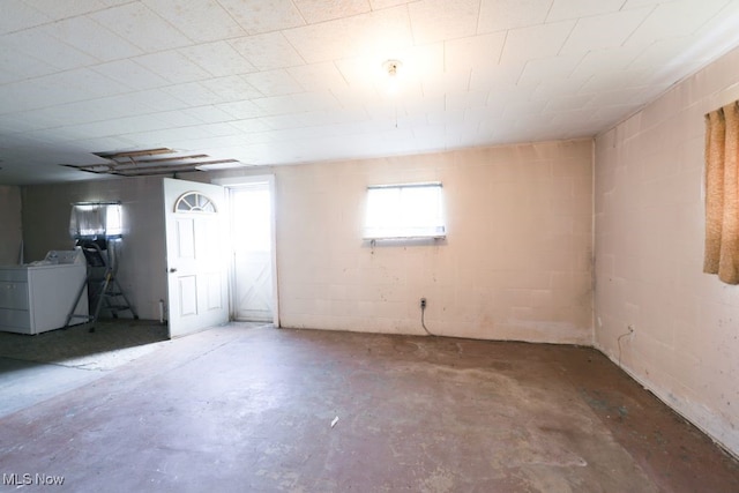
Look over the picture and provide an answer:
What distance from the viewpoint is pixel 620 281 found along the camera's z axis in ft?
9.46

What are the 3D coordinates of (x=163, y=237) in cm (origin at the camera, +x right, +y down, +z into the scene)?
(-337, -15, 488)

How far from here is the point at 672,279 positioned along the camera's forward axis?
7.36ft

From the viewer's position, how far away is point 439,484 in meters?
1.59

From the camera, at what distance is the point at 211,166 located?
172 inches

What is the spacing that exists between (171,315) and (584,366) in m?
4.83

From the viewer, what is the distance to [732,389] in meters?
1.77

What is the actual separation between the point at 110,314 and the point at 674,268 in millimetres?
7367

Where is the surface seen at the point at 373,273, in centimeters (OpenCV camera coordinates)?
(5, 36, 405)

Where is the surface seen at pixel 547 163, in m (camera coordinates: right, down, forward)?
(2.06, -0.96, 3.45)

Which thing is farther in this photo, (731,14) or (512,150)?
(512,150)

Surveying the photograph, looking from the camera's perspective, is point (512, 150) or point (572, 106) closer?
point (572, 106)

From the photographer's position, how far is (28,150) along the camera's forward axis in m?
3.47

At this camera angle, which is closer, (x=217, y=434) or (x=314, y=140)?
(x=217, y=434)

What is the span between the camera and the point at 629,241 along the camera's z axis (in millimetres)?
2736

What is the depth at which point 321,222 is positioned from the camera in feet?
13.8

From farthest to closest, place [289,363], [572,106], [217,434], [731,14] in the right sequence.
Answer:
[289,363]
[572,106]
[217,434]
[731,14]

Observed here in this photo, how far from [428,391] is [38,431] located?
9.38 ft

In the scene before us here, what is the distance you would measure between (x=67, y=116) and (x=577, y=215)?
506cm

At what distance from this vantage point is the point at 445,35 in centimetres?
157

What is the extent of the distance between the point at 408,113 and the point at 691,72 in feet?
6.22

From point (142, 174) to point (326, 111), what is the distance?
4.04 meters

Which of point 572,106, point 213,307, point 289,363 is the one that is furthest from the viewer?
point 213,307
